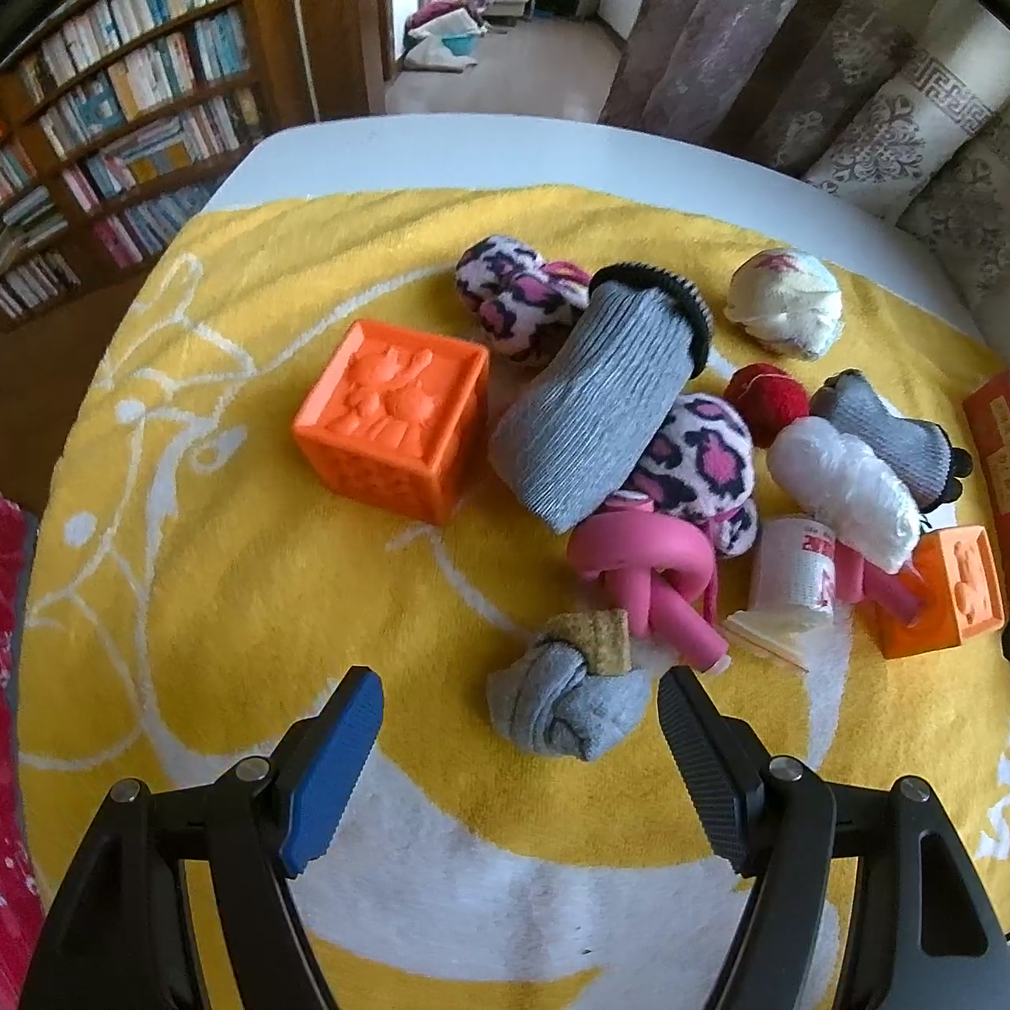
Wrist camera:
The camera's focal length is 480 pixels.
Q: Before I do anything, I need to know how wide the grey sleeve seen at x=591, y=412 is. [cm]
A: 4.0 cm.
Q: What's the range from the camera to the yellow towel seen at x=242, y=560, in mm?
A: 174 mm.
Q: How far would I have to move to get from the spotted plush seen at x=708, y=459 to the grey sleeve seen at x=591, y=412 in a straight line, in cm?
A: 4.5 cm.
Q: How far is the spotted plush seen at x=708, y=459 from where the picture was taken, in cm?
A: 14.9 cm.
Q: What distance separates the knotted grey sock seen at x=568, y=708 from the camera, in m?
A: 0.139 m.
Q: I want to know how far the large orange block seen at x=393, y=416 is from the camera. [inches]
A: 5.8 in.
